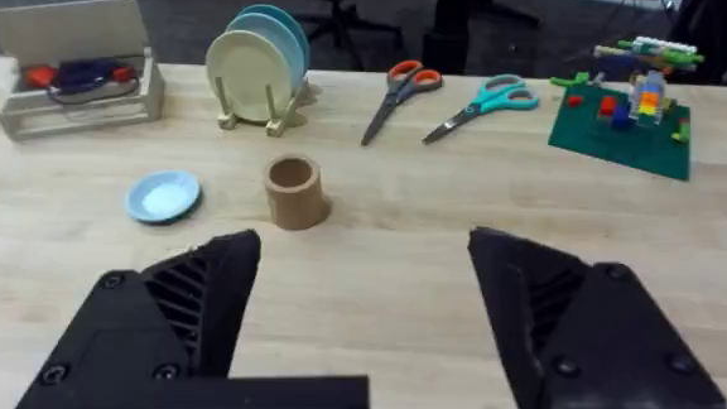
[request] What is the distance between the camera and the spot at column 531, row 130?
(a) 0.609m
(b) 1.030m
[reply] a
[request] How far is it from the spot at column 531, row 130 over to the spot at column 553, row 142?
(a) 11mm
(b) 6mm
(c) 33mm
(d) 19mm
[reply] c
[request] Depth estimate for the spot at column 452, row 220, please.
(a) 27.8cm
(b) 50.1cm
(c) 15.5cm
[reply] b
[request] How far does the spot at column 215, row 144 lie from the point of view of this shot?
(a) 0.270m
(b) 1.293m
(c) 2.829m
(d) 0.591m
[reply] d
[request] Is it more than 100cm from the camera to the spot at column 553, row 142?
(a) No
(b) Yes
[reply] a
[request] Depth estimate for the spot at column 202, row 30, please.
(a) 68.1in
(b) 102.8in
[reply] b
